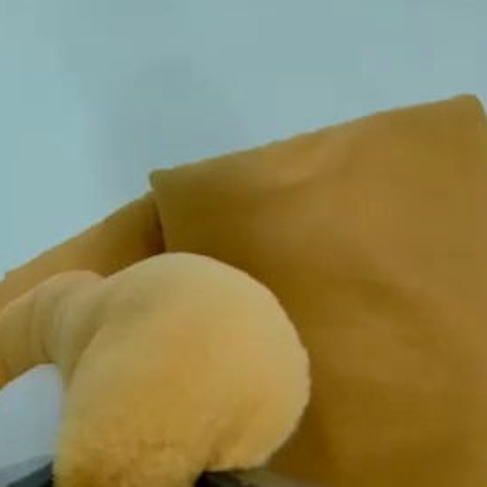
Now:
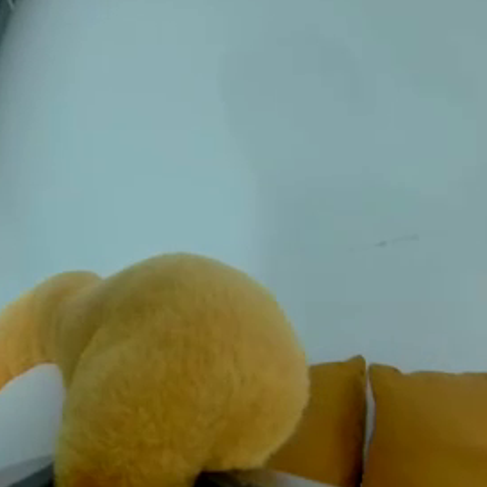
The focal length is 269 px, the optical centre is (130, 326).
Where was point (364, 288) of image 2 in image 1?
[152, 129]
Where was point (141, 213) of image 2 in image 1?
out of view
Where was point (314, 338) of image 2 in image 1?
[125, 189]
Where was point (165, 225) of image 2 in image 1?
[2, 136]
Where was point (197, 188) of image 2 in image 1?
[20, 95]
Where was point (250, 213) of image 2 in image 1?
[58, 101]
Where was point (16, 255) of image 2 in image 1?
out of view
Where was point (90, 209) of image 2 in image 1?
out of view
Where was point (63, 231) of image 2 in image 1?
out of view
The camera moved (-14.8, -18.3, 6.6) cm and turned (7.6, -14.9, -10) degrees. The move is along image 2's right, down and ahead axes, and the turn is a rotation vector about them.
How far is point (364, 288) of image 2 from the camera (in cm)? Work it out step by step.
In image 1: (152, 129)
Lens distortion: too large to triangulate
Depth by eye ≈ 30.5 cm
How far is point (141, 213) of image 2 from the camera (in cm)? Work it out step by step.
In image 1: out of view, so can't triangulate
Depth by eye ≈ 60.7 cm
